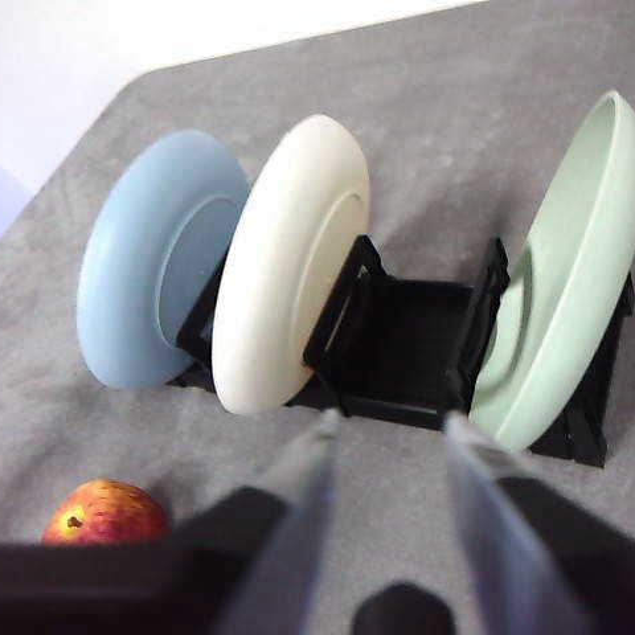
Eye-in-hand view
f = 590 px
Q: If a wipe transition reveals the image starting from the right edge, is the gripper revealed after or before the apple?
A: Before
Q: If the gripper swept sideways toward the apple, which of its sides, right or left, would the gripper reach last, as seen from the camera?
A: Left
